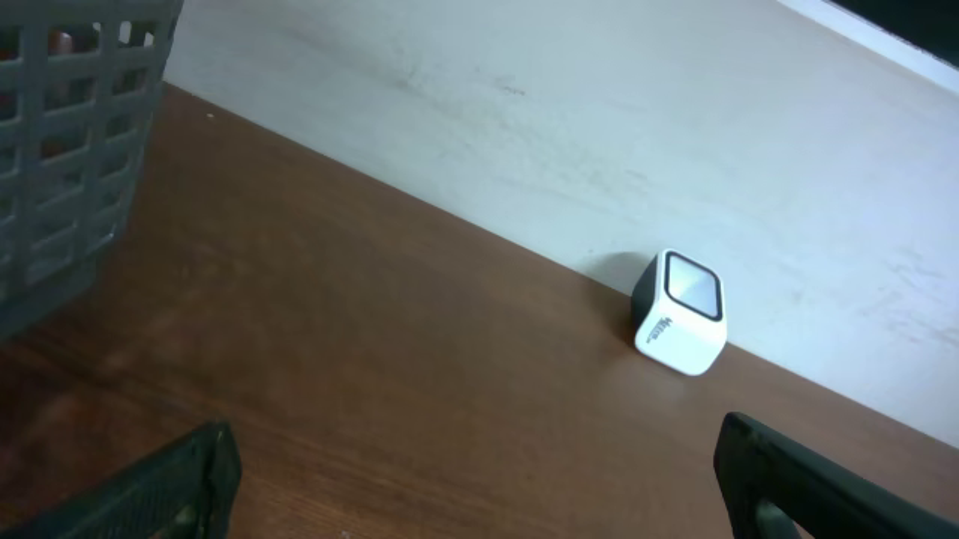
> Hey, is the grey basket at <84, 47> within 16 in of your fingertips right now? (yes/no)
Yes.
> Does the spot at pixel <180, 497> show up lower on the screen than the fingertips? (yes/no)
Yes.
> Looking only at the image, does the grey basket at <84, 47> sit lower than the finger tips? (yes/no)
No.
